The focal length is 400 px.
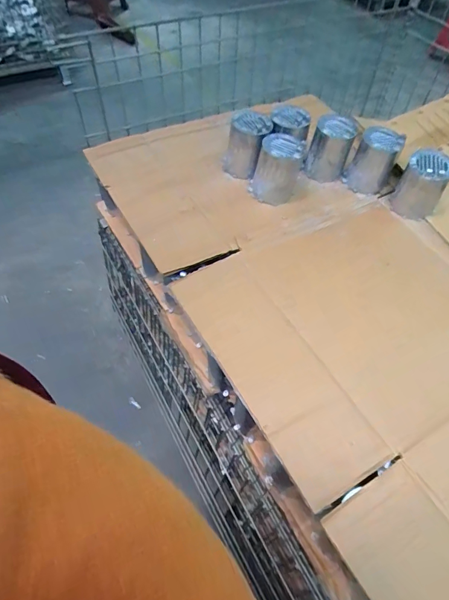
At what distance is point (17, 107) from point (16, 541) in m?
2.512

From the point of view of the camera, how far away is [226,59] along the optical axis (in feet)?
3.076

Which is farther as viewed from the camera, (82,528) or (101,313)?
(101,313)

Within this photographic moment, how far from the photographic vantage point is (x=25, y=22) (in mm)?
2188

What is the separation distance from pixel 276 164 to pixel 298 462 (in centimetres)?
53.8

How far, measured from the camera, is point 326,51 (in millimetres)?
1113

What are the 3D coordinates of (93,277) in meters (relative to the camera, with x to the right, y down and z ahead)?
(-0.537, -0.091, 1.644)

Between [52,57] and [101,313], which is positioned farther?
[52,57]

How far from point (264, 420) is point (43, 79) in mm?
2217

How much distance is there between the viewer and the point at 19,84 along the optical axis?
7.073 feet

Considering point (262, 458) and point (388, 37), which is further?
point (388, 37)

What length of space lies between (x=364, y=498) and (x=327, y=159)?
66.7 centimetres

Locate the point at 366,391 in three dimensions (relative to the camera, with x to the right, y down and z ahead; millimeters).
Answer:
(223, 143, 620)

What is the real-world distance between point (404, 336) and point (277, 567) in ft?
1.686

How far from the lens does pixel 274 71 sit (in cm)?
107.6

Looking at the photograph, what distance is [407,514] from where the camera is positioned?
1.696 ft

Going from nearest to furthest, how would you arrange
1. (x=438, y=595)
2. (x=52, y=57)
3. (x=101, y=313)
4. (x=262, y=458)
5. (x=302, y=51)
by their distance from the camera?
1. (x=438, y=595)
2. (x=262, y=458)
3. (x=302, y=51)
4. (x=101, y=313)
5. (x=52, y=57)

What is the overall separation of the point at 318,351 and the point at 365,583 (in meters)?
0.314

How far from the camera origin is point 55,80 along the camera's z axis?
2.165 m

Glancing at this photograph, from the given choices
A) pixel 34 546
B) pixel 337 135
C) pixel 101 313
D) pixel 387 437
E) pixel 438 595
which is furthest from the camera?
pixel 101 313

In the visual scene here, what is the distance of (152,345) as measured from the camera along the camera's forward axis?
117.4 centimetres

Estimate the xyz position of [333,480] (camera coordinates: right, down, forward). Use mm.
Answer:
(146, 241, 528)

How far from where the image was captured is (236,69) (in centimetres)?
98.5
